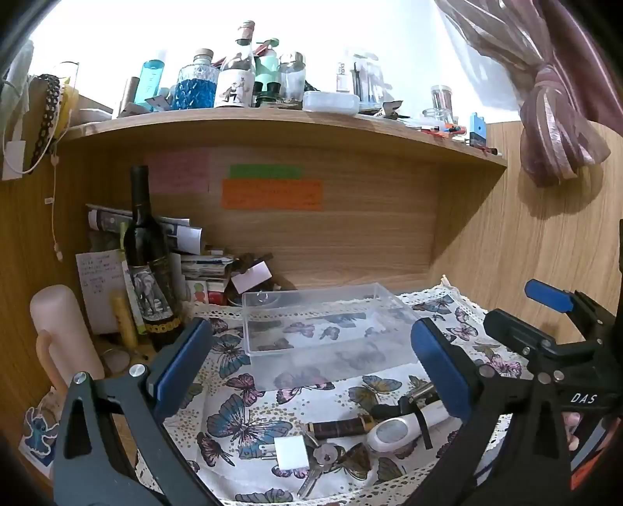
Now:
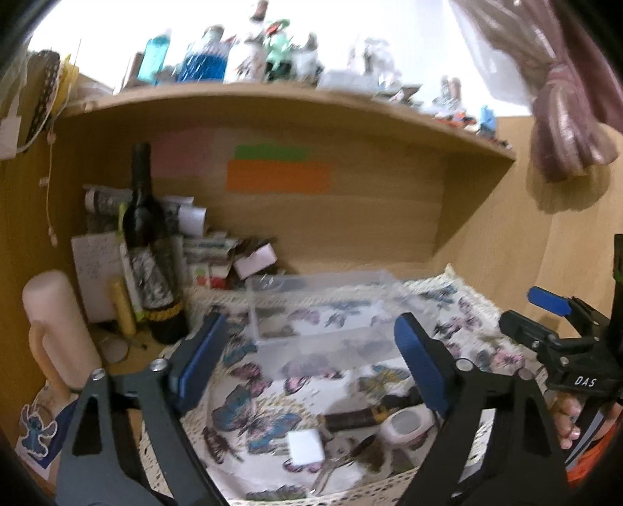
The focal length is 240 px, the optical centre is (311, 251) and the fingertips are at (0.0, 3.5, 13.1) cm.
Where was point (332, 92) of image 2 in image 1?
[317, 112]
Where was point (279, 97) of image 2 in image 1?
[266, 120]
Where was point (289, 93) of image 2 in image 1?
[275, 115]
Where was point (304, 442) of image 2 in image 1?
[290, 448]
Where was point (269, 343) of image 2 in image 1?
[262, 354]
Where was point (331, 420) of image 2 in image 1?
[320, 428]
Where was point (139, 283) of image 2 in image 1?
[139, 298]
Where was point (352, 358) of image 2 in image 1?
[344, 369]
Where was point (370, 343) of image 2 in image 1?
[363, 355]
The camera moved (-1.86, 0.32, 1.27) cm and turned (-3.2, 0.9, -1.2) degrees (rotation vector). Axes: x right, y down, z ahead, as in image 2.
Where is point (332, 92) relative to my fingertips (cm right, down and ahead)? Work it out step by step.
Match in image 1: (317, 112)
Lens distortion: too large to triangulate
Depth by eye ≈ 22.1 cm
Right of the camera ≈ 2.4 cm
Down from the camera ≈ -17.5 cm
Offset = (right, down, depth) - fingertips = (2.4, -17.5, 22.1) - (0.0, 3.5, 13.1) = (2.4, -21.0, 9.0) cm
Would the fingertips close on that exact spot? no
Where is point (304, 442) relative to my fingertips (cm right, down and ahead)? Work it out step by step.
Match in image 1: (290, 448)
Lens distortion: too large to triangulate
Depth by eye ≈ 16.0 cm
Right of the camera ≈ -0.6 cm
Down from the camera ≈ 16.7 cm
Offset = (right, down, depth) - fingertips = (-0.6, 16.7, 16.0) - (0.0, 3.5, 13.1) = (-0.6, 13.2, 2.9) cm
Would the fingertips close on that exact spot? no
